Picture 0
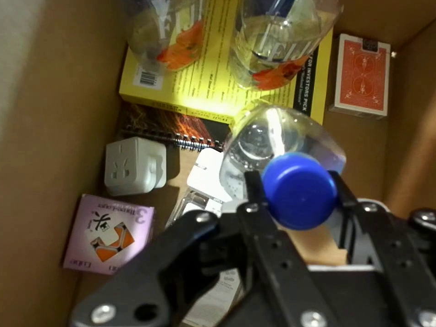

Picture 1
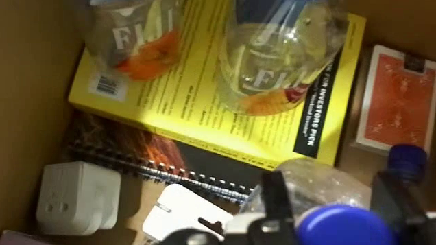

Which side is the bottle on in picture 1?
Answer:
Right.
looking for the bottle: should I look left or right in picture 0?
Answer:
Right.
